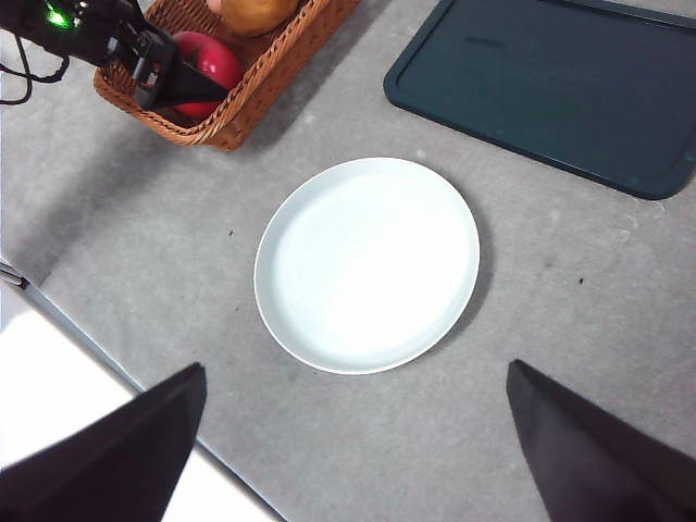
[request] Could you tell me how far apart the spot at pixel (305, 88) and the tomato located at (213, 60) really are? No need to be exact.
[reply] My estimate is 4 inches.
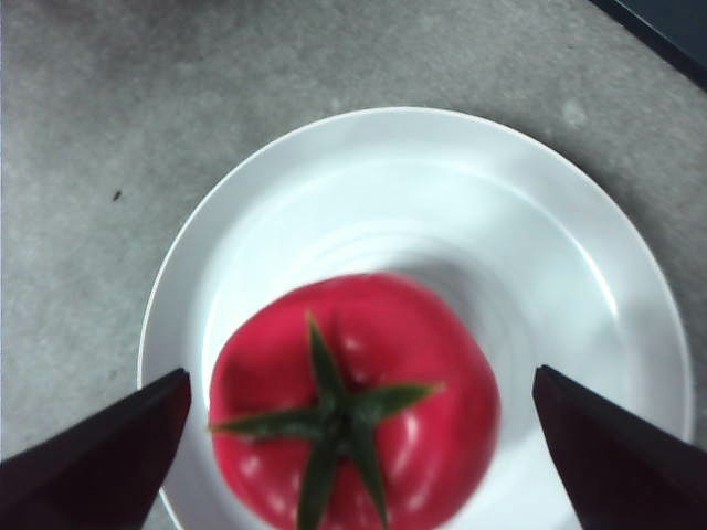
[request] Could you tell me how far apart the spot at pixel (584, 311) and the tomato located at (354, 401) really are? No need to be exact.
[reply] My estimate is 4 inches.
